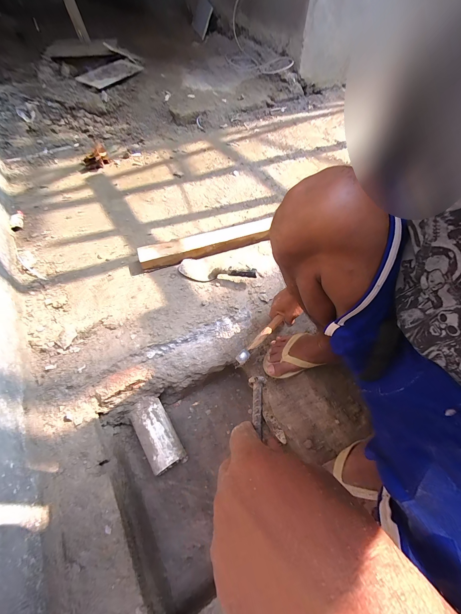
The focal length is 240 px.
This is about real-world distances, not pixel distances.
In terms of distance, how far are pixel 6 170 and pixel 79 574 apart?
145.4cm

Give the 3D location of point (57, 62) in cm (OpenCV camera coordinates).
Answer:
(-94.9, -133.7, 137.1)

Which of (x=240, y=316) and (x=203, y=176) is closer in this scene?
(x=240, y=316)

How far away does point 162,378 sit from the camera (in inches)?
26.79

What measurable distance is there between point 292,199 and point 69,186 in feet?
3.991

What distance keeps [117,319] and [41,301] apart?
0.246m

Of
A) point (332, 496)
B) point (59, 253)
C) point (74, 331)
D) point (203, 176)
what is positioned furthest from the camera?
point (203, 176)

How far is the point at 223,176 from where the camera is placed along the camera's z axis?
122.5 centimetres

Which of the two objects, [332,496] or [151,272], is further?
[151,272]

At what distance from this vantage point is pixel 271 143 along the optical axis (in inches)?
57.58

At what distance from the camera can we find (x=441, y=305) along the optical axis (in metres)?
0.259

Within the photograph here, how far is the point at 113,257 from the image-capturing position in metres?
0.877

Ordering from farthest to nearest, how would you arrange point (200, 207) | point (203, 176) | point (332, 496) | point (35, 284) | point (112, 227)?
point (203, 176) > point (200, 207) > point (112, 227) > point (35, 284) > point (332, 496)

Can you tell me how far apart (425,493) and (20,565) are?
54.5cm

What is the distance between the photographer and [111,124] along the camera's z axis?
1404mm

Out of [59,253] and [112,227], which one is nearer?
[59,253]

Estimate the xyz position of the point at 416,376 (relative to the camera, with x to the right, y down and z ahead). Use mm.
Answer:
(254, 96, 329)

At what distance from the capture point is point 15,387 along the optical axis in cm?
53.1

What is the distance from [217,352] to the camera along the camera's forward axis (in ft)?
2.334

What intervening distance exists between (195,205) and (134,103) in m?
0.956

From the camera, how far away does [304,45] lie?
5.693 ft

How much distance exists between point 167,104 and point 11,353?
1.690m

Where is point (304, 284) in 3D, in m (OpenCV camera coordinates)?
(0.104, -0.030, 0.339)
